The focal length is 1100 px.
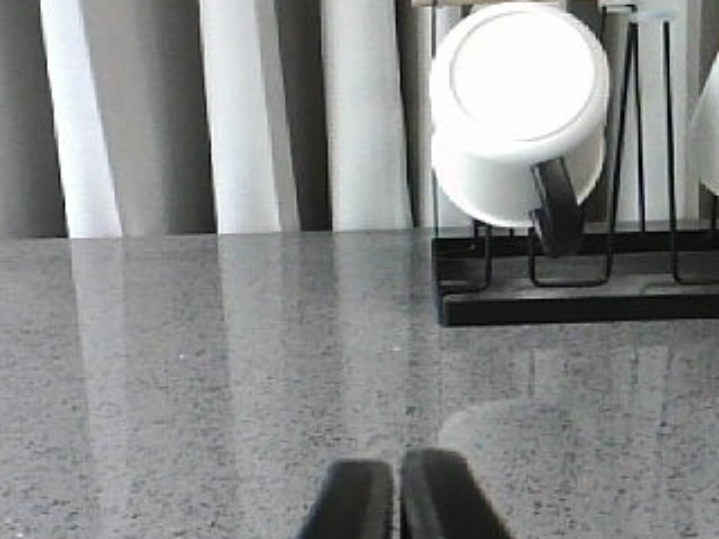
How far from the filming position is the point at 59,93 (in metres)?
0.78

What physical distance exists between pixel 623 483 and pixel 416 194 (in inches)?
15.91

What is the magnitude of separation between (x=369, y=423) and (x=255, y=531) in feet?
0.30

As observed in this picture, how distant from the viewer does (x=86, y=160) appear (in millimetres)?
789

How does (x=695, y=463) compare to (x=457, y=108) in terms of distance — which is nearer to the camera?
(x=695, y=463)

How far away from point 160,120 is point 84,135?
0.05 m

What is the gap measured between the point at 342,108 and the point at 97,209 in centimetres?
19.0

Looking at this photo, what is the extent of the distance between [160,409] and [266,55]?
0.33m

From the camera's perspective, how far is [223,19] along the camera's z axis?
756mm

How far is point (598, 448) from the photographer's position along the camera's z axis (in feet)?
1.45

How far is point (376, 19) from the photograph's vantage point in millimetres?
743

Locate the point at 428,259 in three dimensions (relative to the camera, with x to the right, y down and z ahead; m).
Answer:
(0.044, -0.006, 0.705)

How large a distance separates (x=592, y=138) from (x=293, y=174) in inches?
12.19

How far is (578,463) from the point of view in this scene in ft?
1.41

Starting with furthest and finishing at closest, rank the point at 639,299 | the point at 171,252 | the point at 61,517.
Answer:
the point at 171,252 > the point at 639,299 > the point at 61,517

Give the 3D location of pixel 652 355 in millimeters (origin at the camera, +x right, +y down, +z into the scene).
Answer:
(142, 42, 531)

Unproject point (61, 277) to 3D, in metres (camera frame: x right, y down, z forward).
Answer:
(-0.186, 0.005, 0.707)

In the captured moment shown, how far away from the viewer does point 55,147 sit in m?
0.84

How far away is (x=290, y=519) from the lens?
1.321 ft

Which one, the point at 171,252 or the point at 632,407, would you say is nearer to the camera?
the point at 632,407

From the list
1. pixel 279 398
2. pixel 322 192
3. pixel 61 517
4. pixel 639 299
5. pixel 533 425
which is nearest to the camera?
pixel 61 517

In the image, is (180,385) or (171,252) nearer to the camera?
(180,385)

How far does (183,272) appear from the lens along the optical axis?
706mm
